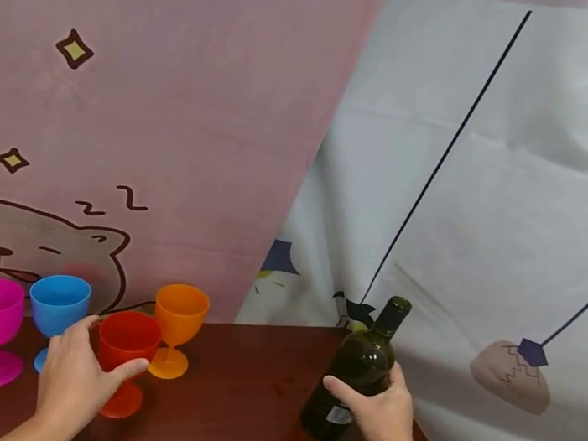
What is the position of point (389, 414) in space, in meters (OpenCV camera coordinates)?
(0.122, 0.276, 0.520)

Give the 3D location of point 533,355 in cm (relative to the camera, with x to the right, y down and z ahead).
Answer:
(29.1, 18.7, 54.1)

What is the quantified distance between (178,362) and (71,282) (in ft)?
0.83

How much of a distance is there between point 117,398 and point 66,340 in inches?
7.68

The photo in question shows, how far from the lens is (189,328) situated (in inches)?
23.66

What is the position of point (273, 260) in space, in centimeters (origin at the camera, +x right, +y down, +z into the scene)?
(-4.8, 10.4, 93.0)

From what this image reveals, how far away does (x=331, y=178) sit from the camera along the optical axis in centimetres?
69.9

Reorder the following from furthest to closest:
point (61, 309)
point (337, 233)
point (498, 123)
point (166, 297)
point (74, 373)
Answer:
point (337, 233)
point (498, 123)
point (166, 297)
point (61, 309)
point (74, 373)

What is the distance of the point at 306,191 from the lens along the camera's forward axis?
70.0 cm

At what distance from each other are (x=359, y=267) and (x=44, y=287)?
56.1 centimetres

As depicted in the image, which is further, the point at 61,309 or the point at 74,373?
the point at 61,309

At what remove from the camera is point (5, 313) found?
1.549 feet

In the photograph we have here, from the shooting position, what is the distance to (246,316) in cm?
81.7

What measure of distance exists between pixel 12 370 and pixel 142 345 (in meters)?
0.25

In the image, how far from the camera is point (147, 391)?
0.59 m

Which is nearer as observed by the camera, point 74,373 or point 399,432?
point 74,373

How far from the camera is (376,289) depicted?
79.3 centimetres

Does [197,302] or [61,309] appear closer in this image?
[61,309]

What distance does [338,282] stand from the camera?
0.83 metres

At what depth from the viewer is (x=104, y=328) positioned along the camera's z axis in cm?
47.8

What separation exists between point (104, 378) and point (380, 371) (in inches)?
14.40

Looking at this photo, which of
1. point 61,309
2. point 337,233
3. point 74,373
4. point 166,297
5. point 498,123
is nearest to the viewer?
point 74,373

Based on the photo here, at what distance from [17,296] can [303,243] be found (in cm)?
48.8
